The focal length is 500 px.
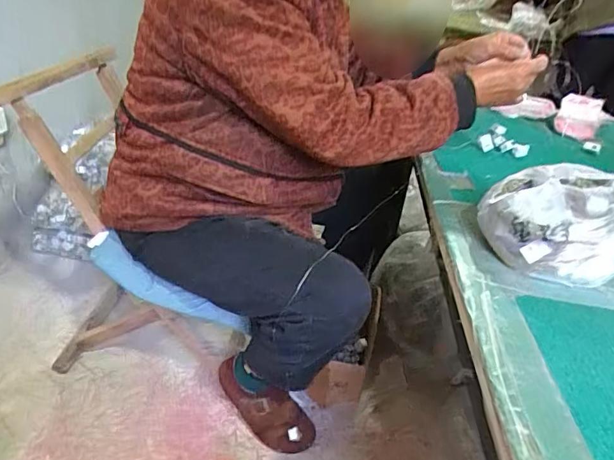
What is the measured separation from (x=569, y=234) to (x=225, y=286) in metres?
0.460

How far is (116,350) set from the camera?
113.8 cm

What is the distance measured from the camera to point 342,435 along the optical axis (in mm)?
1014

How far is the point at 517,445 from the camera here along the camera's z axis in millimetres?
376

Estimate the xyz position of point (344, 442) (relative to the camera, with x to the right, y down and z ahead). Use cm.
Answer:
(7.5, 42.5, 100.3)

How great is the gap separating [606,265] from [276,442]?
680 mm

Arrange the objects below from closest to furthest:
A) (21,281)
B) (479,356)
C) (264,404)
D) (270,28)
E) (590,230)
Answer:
(479,356) < (590,230) < (270,28) < (264,404) < (21,281)

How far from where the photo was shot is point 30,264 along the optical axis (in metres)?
1.383

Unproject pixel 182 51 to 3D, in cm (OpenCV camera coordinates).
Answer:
(-16.3, -23.2, 64.6)

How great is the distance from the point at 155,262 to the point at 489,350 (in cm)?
54.1

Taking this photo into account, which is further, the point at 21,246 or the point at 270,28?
the point at 21,246

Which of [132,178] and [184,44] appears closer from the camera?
[184,44]

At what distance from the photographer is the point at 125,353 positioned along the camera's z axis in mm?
1135

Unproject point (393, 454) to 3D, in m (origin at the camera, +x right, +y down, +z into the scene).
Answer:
(0.169, 0.440, 0.985)

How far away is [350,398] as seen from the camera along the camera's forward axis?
1.044 metres

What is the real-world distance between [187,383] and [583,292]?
0.811 metres

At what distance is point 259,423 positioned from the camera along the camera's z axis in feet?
3.190

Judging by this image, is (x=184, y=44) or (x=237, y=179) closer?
(x=184, y=44)

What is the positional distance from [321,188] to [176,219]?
0.785ft

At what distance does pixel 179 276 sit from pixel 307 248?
0.226m

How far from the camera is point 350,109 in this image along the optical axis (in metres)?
0.640

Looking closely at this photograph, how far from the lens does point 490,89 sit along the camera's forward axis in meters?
0.725

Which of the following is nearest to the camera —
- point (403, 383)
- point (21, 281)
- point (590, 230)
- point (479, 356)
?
point (479, 356)
